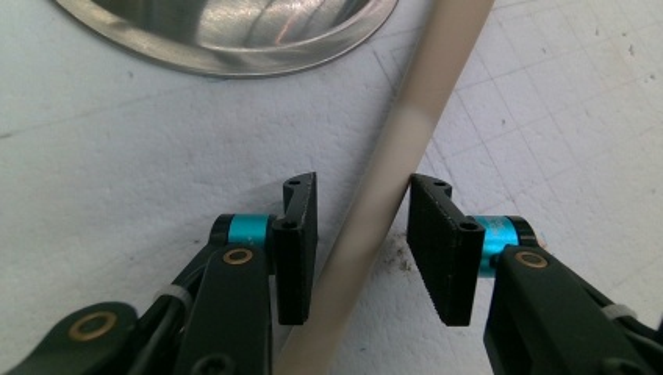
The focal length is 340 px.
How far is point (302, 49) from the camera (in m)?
0.119
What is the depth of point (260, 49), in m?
0.115
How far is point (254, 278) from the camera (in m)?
0.061
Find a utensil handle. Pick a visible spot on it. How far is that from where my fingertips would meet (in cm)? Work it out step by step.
Where the fingertips would meet: pixel (362, 206), depth ≈ 11.2 cm
Utensil handle: pixel (383, 194), depth ≈ 9.4 cm
Forward = object depth − fingertip depth = 9.4 − 11.2 = -1.8 cm
Right of the fingertips ≈ 0.4 cm
Down from the fingertips ≈ -0.4 cm
Distance = √(forward² + right² + down²) = √((-1.8)² + 0.4² + (-0.4)²) = 1.9 cm
